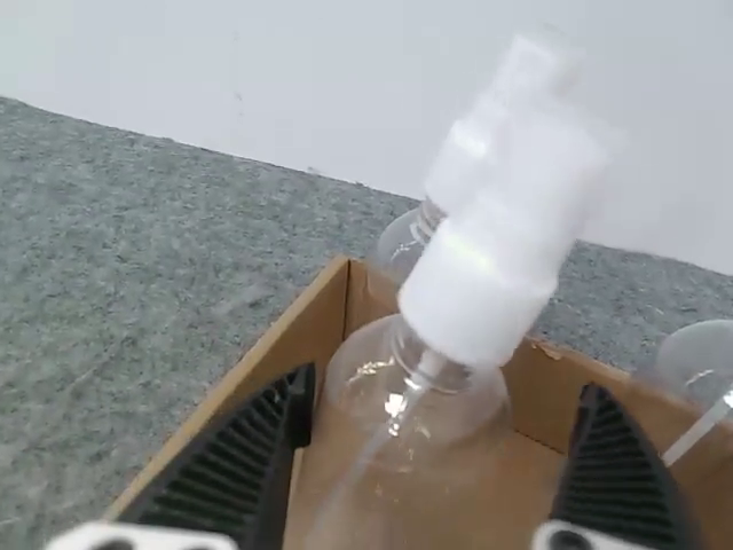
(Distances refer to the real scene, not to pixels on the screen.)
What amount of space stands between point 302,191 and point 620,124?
0.762ft

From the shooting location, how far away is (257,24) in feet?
1.157

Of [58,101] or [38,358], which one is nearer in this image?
[38,358]

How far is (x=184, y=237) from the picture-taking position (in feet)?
1.157

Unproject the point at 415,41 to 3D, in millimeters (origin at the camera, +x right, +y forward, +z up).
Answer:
(25, 338, 153)

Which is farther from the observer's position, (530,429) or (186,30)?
(186,30)

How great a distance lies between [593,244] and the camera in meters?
0.418

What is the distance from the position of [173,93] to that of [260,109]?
0.226 ft

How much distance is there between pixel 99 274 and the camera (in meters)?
0.315

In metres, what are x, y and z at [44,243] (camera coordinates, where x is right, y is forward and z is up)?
(-0.209, 0.326, 0.020)

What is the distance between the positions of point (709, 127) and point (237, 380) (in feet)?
1.075

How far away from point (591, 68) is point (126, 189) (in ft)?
1.081

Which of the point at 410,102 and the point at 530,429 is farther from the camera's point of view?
the point at 410,102

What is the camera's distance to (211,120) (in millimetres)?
410

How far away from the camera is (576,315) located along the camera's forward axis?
35.6cm

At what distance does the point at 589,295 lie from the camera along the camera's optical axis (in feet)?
1.220

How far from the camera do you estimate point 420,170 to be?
1.318 ft

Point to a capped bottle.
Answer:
[412,480]
